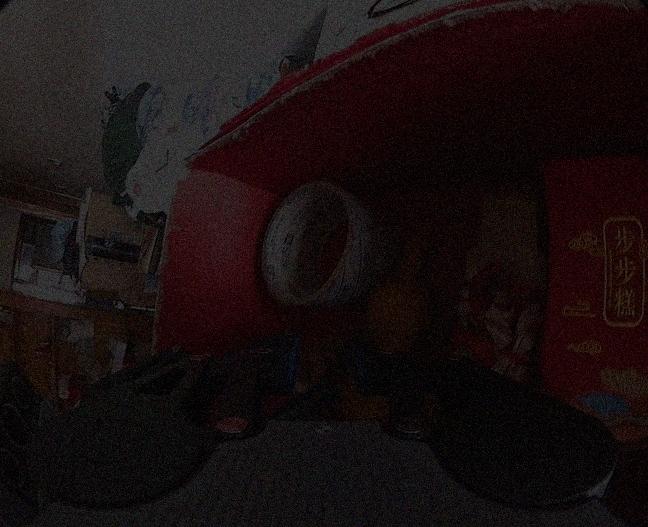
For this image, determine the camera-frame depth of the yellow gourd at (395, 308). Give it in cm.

16.5 cm

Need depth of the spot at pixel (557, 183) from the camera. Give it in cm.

10.5 cm

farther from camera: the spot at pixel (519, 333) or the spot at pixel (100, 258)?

the spot at pixel (100, 258)

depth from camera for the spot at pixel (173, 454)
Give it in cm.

4.3 cm

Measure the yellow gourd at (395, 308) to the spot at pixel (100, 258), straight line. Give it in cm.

110.9 cm

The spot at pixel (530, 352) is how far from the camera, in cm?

10.7 cm

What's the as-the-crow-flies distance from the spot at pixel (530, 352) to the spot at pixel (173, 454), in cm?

13.6 cm

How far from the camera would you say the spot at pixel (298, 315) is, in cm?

25.7 cm

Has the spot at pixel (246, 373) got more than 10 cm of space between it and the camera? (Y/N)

N

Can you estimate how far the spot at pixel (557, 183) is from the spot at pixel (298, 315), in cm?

21.6 cm

